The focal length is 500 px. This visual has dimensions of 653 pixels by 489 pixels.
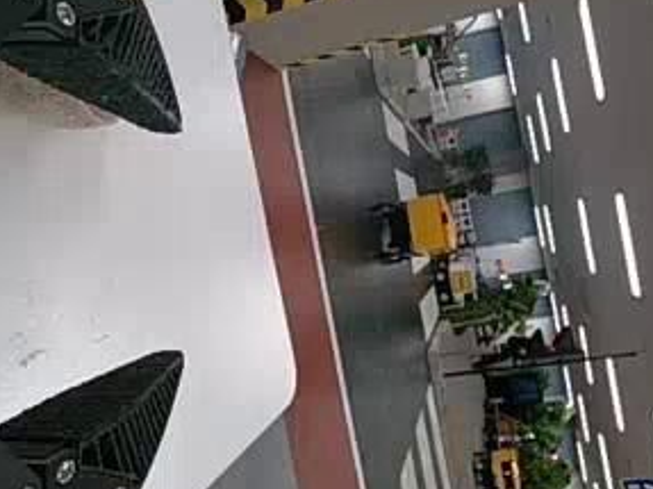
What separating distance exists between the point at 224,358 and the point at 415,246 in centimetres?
442.8

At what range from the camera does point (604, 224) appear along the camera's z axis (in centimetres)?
664.5

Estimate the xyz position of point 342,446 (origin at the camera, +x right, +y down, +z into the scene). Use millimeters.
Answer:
(102, 1229, 3009)

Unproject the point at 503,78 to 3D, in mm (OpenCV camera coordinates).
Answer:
(3462, -3242, 9293)

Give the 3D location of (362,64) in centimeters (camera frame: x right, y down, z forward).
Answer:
(45.5, -220.5, 600.4)

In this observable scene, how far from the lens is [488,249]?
9.725 meters

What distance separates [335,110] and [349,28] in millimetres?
1754

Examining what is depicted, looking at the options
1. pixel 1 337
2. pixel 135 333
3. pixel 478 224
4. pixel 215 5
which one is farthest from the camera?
pixel 478 224

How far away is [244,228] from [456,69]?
9.977m

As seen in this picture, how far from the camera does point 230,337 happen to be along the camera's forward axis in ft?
1.505

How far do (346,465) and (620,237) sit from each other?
4853 mm

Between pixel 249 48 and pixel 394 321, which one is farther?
pixel 394 321

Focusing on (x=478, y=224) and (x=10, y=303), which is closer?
(x=10, y=303)

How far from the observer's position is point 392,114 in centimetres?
740.2

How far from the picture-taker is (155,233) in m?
0.389

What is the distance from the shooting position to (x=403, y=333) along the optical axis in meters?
5.331

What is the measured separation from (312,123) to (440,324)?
520.7 centimetres

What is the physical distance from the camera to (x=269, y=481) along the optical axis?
2.110 m

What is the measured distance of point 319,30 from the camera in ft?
8.389

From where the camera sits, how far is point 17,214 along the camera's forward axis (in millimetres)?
284

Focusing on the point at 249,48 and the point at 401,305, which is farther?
the point at 401,305

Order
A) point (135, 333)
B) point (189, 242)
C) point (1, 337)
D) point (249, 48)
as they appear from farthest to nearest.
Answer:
point (249, 48) → point (189, 242) → point (135, 333) → point (1, 337)

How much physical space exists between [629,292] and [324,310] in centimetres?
479.0
